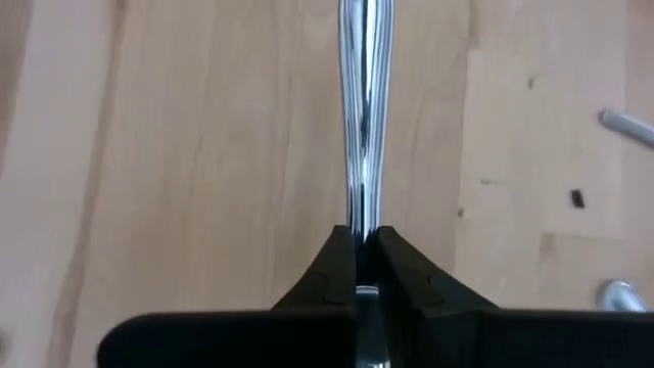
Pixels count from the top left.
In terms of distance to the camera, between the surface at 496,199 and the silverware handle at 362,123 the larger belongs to the surface at 496,199.
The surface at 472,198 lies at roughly 18 cm from the camera.
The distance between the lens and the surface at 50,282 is 16 cm.
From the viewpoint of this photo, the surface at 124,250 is 16 cm away.
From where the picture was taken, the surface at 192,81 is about 17 cm away.
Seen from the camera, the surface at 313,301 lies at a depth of 6 cm.
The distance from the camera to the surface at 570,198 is 18 cm.
